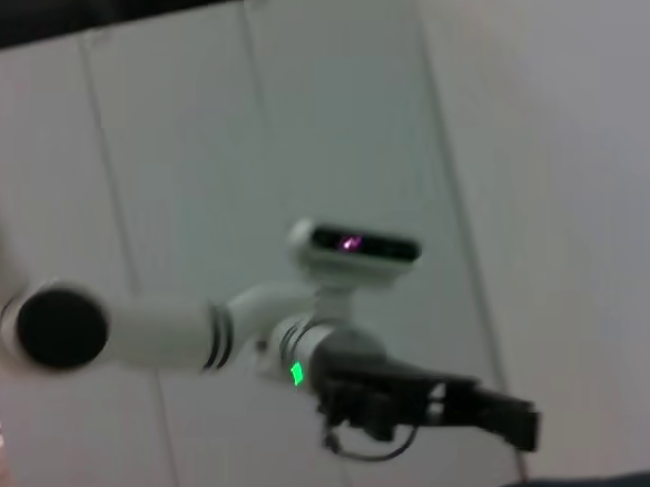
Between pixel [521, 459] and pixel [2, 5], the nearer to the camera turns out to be pixel [521, 459].
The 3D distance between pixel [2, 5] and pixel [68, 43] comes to 3.32 m.
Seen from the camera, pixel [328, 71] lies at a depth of 1.51 m.
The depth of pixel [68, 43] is 1.57 m.
